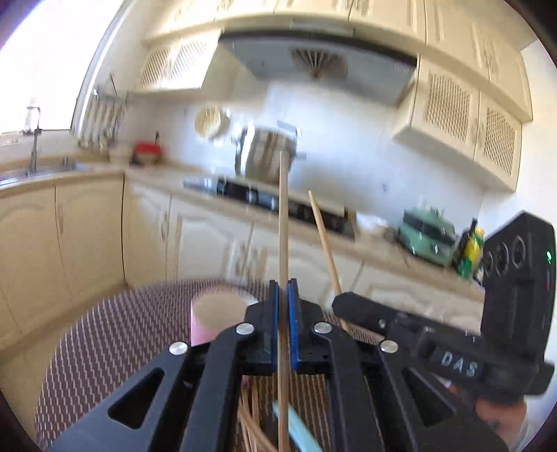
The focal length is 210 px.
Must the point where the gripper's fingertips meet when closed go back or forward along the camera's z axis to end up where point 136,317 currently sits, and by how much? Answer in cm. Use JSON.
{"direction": "forward", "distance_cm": 13.6}

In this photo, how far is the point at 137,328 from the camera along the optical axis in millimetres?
248

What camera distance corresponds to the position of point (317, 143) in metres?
1.17

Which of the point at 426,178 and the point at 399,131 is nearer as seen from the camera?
the point at 399,131

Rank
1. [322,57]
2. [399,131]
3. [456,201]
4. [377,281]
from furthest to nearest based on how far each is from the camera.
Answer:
[456,201], [399,131], [322,57], [377,281]

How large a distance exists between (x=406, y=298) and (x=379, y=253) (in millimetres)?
210

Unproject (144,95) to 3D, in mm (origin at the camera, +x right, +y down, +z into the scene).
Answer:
(-1043, -1057, 1144)

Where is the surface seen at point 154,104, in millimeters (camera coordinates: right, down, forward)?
(-1072, -1096, 1358)

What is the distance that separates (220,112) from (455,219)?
5.545 ft

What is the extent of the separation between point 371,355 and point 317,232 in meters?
0.66

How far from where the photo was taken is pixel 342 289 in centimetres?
74.0

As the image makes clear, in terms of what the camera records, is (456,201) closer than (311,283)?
No

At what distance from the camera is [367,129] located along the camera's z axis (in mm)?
1064

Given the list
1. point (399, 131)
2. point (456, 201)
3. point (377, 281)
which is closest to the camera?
point (377, 281)

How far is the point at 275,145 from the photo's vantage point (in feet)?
2.95

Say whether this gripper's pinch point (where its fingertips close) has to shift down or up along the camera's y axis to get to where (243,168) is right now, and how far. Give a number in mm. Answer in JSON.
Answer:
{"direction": "up", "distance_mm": 329}

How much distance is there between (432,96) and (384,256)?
0.80 meters

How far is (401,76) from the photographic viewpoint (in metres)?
0.62

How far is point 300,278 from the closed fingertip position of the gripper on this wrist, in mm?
646

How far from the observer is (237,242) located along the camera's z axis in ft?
2.61

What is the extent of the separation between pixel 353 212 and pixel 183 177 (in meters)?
0.94

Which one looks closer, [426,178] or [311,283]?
[311,283]

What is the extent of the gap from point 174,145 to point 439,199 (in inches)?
75.33

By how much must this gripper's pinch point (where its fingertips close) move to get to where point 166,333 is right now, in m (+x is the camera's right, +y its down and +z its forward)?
(-0.171, 0.117, 0.136)

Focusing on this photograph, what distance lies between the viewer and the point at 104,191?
0.81m

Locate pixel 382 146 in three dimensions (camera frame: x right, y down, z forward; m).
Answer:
(0.587, -0.495, 1.065)

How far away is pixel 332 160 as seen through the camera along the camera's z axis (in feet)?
3.83
